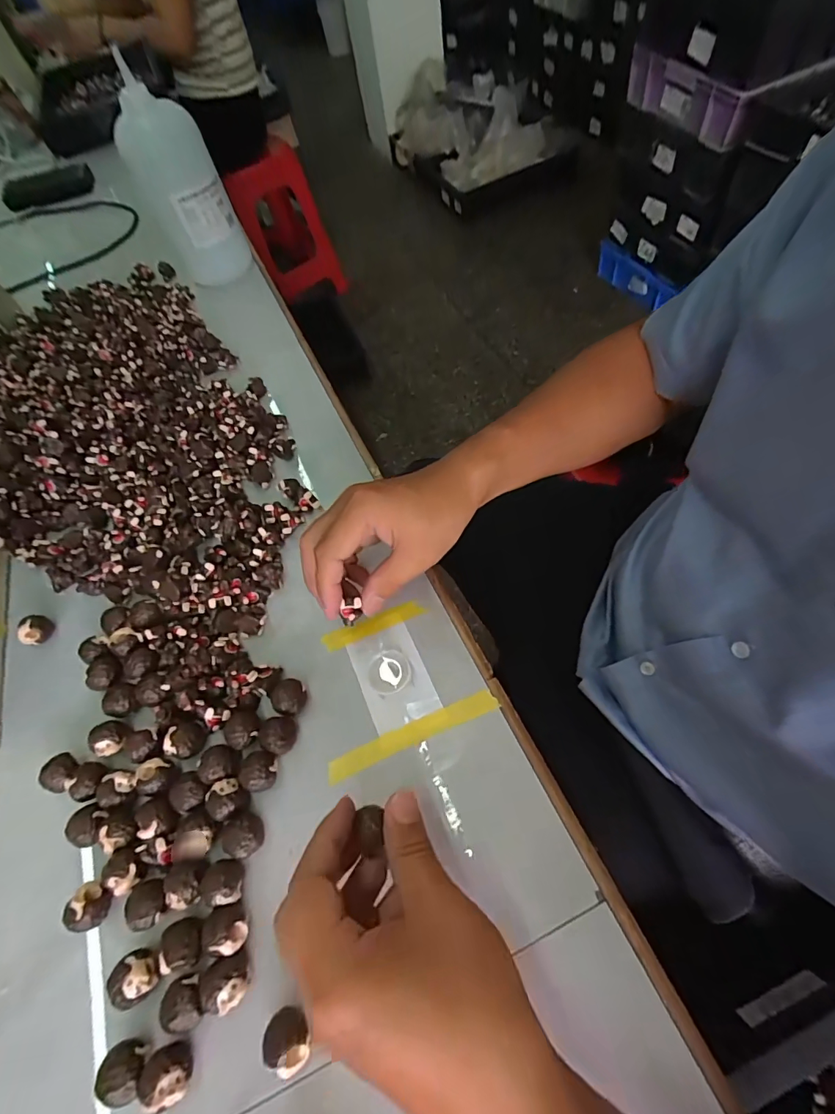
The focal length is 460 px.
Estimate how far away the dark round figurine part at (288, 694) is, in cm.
33.2
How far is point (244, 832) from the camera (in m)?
0.283
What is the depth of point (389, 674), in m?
0.329
